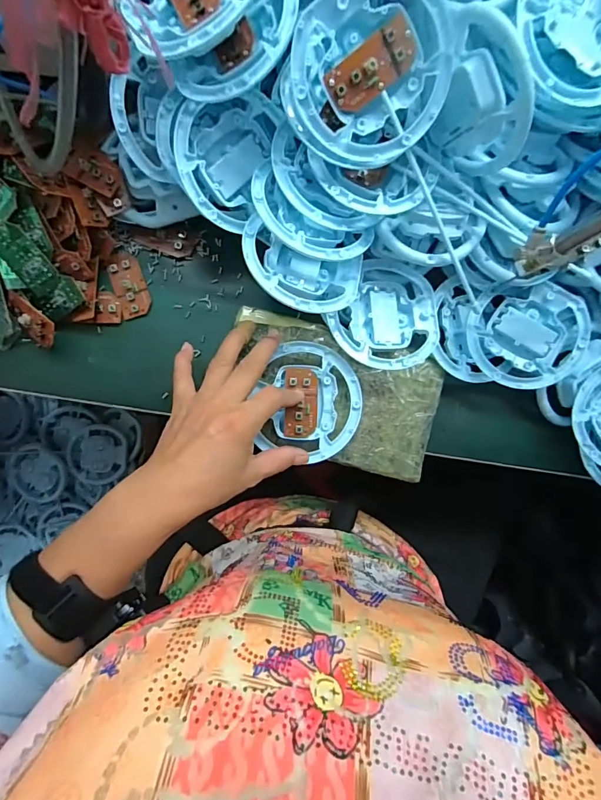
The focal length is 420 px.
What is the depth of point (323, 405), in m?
0.364
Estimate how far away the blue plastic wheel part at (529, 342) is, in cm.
39.7
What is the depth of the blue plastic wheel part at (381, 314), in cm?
37.8
